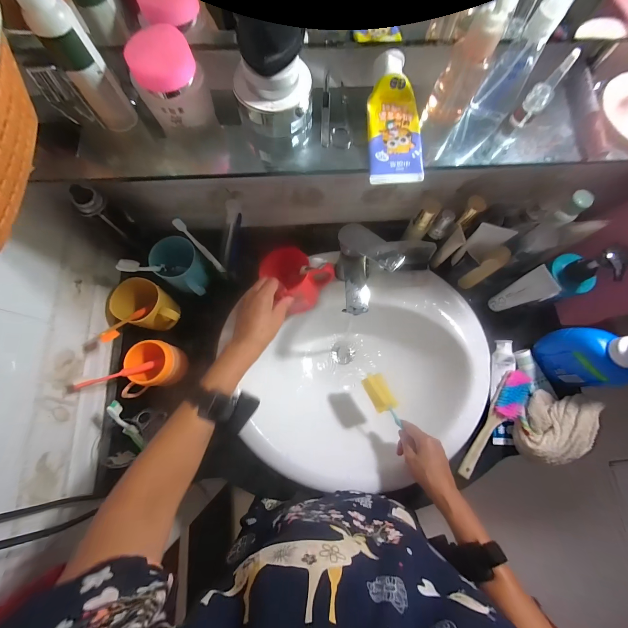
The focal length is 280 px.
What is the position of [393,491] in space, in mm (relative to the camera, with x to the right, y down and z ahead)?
(132, 294, 458)

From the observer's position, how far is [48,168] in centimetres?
35.8

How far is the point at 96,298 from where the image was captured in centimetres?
47.5

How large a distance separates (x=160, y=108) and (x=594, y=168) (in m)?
0.61

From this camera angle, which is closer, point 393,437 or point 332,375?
point 393,437

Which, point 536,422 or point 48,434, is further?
point 536,422

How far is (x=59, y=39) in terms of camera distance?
0.20m

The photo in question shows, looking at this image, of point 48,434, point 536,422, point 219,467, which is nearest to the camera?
point 48,434

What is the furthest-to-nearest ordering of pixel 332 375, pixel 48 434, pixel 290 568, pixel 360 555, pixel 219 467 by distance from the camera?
1. pixel 219 467
2. pixel 332 375
3. pixel 48 434
4. pixel 360 555
5. pixel 290 568

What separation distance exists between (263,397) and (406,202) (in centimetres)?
50.0

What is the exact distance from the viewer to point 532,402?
1.678 feet

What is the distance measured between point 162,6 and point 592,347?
0.70m

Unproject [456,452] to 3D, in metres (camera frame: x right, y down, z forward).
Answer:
(0.270, 0.263, 0.524)

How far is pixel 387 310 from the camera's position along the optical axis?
25.82 inches

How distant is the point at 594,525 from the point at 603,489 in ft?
0.65

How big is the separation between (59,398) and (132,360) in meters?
0.10

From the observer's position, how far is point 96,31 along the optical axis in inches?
10.00

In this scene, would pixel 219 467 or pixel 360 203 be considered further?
pixel 219 467

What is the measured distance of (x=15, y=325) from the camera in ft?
1.12

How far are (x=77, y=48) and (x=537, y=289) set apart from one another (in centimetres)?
64.3

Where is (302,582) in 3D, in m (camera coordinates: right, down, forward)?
(-0.008, 0.194, 0.199)

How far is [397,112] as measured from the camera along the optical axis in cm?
27.6

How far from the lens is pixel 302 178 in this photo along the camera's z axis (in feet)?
1.54
